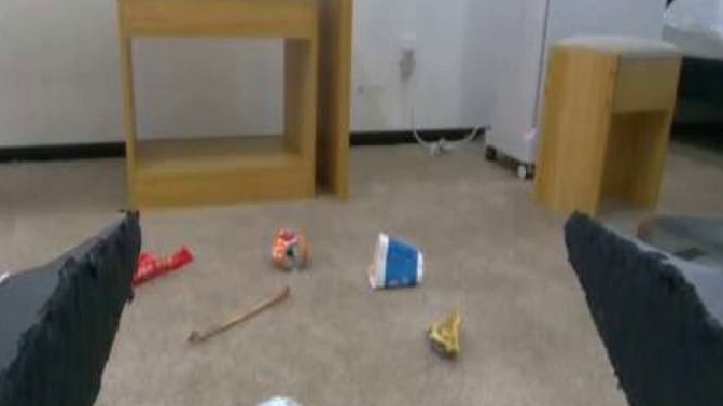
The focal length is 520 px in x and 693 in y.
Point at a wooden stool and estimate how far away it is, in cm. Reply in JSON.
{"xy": [612, 86], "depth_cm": 148.3}
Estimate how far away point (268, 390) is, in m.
0.865
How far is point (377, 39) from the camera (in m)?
2.291
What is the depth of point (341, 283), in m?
1.197
